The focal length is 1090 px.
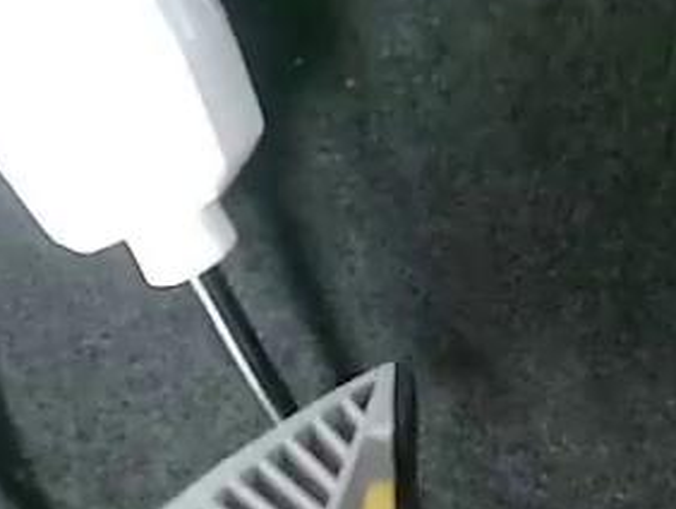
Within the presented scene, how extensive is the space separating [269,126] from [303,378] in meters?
0.03

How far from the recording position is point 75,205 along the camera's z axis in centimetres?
10.8

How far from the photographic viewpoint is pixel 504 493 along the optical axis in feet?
0.44

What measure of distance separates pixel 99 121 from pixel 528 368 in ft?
0.19

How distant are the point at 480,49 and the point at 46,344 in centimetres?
6.5

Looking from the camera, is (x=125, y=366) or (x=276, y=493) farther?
(x=125, y=366)

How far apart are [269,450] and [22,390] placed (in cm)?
4.7

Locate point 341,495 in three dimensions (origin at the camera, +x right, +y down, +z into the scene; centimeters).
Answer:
(0.0, 2.3, 10.3)

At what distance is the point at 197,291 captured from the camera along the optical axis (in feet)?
0.43

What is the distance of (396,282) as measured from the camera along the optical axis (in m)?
0.13

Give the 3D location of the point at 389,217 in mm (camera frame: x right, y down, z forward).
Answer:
(6, -4, 127)

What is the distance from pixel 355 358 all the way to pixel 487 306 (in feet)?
0.06

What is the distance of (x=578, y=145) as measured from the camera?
12.0 cm

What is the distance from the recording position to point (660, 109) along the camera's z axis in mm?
117

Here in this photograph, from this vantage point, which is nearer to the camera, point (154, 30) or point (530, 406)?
point (154, 30)

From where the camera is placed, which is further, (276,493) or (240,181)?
(240,181)

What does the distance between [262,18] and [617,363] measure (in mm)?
57

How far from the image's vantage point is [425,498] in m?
0.14

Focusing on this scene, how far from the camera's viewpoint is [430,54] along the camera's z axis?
120mm

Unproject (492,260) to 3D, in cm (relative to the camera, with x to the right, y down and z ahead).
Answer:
(1.8, 0.1, 12.6)

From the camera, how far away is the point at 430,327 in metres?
0.13
